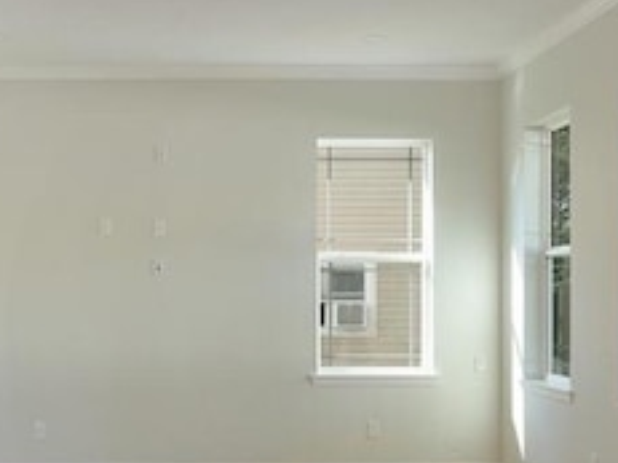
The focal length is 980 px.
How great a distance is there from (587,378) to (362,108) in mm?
2403

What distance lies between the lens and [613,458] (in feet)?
16.9

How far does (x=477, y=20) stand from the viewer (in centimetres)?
570

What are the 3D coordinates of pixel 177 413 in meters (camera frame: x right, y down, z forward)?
(-0.89, 1.23, 6.50)

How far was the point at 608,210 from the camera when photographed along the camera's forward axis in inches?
206

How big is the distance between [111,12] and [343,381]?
9.60 feet

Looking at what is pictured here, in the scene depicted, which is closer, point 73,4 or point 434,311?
point 73,4

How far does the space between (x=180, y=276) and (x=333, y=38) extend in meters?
1.85

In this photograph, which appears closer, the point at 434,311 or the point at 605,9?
the point at 605,9

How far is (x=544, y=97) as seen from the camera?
20.2ft

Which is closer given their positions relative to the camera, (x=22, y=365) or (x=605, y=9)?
(x=605, y=9)

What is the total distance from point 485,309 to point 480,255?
37cm

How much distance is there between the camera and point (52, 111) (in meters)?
6.52

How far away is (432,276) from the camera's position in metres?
6.85

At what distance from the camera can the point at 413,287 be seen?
22.8ft

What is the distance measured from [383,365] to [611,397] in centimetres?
199

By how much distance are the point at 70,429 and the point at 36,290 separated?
0.97 m

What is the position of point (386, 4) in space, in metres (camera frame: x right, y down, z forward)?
(0.38, -1.17, 5.29)

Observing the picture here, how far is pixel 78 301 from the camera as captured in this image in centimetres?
645

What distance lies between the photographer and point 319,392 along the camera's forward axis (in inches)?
262

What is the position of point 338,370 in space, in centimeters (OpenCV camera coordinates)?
(19, 96, 675)
